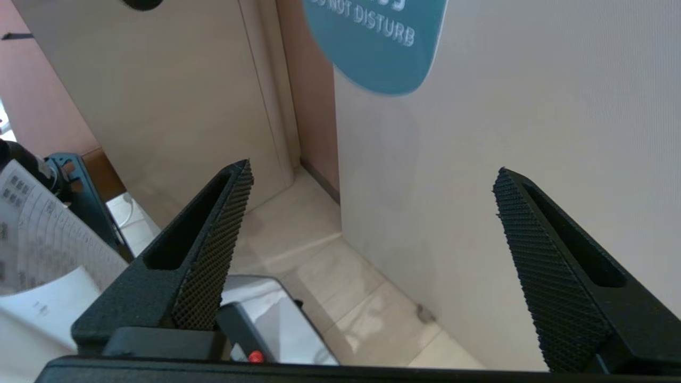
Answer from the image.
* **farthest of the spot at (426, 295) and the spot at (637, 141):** the spot at (426, 295)
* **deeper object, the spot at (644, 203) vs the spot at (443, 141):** the spot at (443, 141)
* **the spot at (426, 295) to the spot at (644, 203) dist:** 55.7cm
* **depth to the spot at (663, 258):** 33.6cm
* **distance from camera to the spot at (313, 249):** 102.5cm
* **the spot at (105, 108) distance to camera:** 66.8cm
